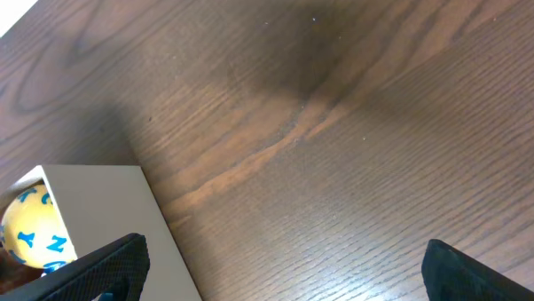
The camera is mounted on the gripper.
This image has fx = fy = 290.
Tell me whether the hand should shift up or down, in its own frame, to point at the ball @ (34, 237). down
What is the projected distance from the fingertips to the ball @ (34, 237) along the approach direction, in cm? 10.4
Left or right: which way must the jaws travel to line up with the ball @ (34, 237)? left
